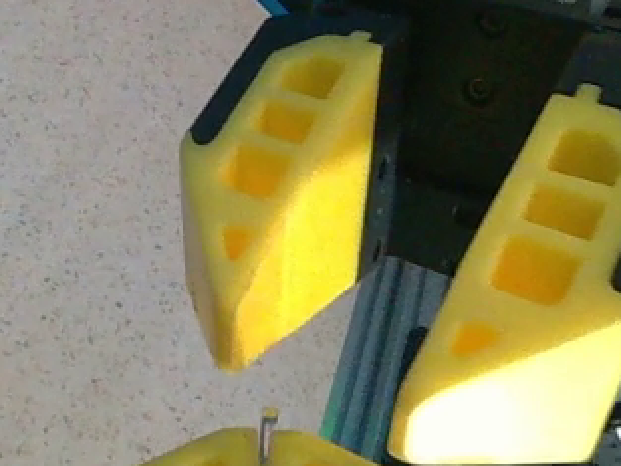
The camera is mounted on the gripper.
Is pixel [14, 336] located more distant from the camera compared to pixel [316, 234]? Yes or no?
Yes
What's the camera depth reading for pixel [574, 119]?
0.129 meters
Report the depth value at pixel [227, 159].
0.134 meters
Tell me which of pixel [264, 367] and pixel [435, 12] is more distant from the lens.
Pixel [264, 367]
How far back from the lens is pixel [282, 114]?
0.140 meters
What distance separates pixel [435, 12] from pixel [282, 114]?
0.043 meters
